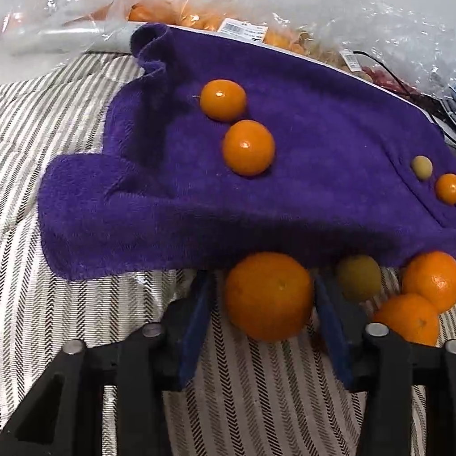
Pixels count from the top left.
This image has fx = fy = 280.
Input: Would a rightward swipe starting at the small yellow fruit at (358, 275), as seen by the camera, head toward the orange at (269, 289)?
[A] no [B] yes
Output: [A] no
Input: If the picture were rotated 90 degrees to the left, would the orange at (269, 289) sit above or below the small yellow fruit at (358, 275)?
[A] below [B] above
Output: [A] below
